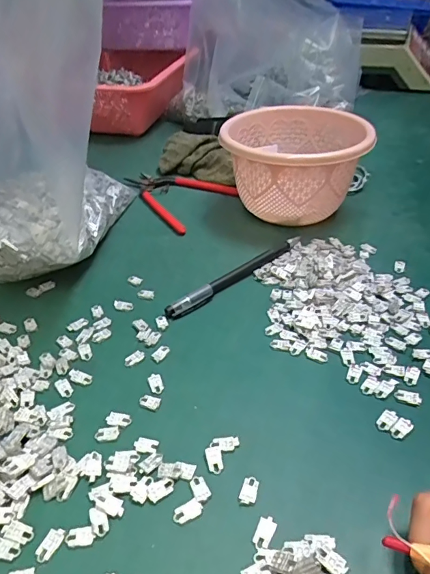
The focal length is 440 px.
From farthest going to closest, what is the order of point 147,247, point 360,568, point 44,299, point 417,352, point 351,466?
1. point 147,247
2. point 44,299
3. point 417,352
4. point 351,466
5. point 360,568

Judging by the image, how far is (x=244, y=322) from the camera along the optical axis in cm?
34.3

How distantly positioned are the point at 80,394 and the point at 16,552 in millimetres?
96

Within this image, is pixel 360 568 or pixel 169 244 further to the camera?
pixel 169 244

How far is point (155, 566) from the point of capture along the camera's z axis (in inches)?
8.21

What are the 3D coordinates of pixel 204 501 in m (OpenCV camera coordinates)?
(-0.006, 0.114, 0.231)

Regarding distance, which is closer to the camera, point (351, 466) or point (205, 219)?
point (351, 466)

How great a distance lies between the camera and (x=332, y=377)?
297 millimetres

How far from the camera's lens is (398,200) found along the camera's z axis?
496mm

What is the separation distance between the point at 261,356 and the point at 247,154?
7.41 inches

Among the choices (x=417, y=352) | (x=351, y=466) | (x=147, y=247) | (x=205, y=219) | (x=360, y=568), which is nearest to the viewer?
(x=360, y=568)

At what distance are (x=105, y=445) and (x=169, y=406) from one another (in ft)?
0.151

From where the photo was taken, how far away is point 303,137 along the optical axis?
506 millimetres

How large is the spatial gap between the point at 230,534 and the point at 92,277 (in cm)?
25.0

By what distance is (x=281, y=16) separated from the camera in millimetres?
721

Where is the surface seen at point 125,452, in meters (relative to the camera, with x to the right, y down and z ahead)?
(-0.052, 0.097, 0.255)

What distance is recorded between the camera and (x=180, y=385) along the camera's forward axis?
0.295 m

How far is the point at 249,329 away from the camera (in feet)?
1.105

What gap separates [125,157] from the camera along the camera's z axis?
2.143ft

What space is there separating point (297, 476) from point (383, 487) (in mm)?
46

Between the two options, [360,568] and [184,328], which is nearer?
[360,568]

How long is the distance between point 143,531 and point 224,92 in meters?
0.641

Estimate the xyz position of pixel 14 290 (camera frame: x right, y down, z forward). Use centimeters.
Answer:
(-17.6, 0.3, 38.2)
